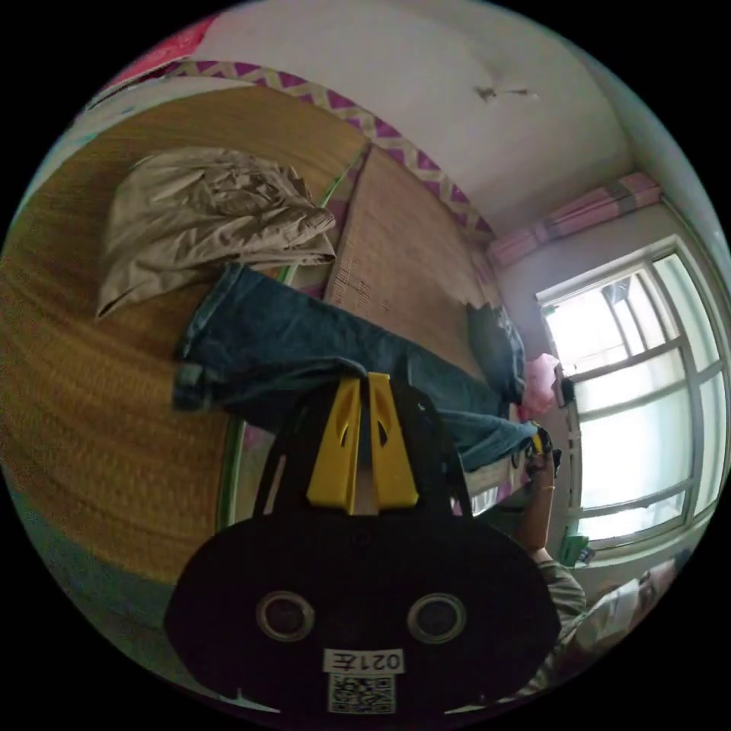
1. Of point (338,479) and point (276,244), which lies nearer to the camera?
point (338,479)
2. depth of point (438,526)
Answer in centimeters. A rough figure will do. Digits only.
5
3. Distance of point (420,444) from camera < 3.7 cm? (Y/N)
N.
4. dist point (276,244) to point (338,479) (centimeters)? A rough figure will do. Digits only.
34
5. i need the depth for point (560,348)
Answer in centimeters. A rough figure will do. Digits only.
120
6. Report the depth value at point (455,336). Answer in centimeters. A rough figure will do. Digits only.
68
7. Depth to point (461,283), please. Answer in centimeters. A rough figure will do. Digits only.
89
